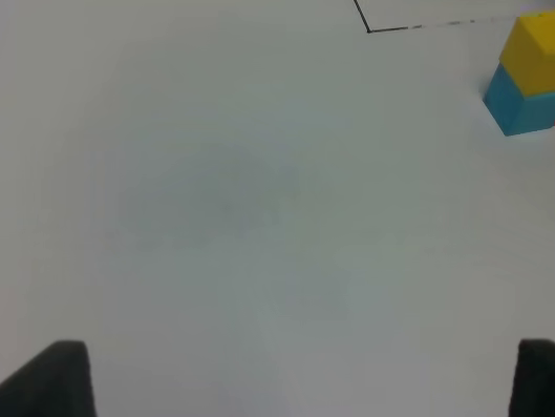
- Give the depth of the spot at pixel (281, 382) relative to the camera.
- 0.342 m.
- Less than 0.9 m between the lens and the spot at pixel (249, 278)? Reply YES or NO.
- YES.
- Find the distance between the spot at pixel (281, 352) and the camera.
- 0.352 m.
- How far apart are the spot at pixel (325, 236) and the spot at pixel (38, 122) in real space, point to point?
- 0.204 m.
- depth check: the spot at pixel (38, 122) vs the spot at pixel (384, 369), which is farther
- The spot at pixel (38, 122).
